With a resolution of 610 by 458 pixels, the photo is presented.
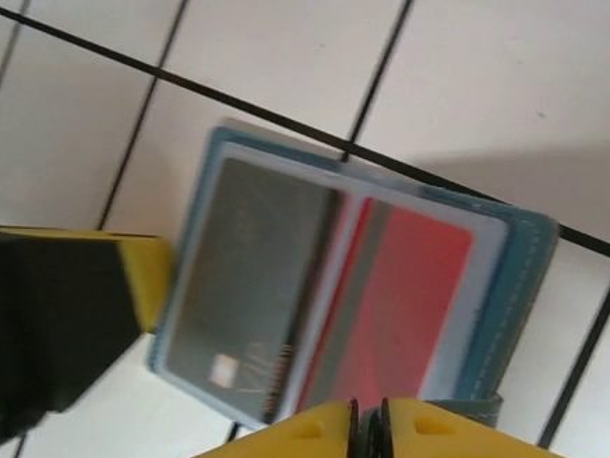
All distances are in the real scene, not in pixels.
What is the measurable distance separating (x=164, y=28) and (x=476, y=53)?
13.9 centimetres

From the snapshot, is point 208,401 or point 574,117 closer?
point 574,117

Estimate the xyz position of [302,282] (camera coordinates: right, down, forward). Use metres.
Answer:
(-0.001, 0.019, 0.192)

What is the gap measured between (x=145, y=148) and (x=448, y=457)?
20.8 centimetres

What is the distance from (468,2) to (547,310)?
0.107 meters

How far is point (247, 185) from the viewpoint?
20.7 cm

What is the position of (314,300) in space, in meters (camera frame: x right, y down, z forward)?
(0.004, 0.025, 0.190)

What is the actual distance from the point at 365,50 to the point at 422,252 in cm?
7.9

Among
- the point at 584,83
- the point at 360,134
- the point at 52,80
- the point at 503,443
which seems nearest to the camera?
the point at 503,443

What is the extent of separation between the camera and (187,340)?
21.6 centimetres

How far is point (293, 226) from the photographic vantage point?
195 millimetres

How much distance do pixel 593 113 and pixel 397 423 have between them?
130 millimetres

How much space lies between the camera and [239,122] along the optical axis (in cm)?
22.4

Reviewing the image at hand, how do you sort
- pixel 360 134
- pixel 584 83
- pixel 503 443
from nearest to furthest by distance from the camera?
pixel 503 443 < pixel 584 83 < pixel 360 134

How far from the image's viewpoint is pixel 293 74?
214 mm

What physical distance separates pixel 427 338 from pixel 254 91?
11.8 centimetres

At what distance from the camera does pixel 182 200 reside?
235 millimetres

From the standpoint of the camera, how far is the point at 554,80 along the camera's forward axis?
168 mm

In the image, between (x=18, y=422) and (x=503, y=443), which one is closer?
(x=503, y=443)

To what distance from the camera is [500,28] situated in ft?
0.582

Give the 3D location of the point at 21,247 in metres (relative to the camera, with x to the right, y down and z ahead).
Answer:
(-0.084, 0.006, 0.172)

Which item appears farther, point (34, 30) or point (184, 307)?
point (34, 30)

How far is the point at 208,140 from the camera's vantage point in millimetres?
222
